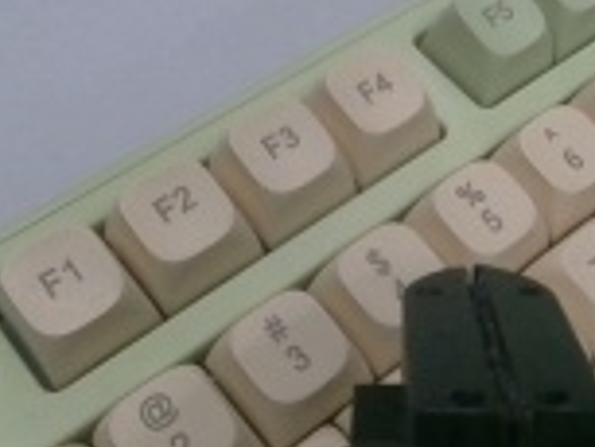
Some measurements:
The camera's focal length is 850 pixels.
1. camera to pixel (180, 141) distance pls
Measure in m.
about 0.139 metres
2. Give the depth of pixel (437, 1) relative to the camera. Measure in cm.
about 15.6 centimetres
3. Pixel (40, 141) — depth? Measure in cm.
about 17.9 centimetres
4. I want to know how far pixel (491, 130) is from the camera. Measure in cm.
about 14.2 centimetres
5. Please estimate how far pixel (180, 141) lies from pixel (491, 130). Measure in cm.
about 5.1 centimetres
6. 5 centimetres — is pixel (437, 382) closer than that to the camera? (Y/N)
N
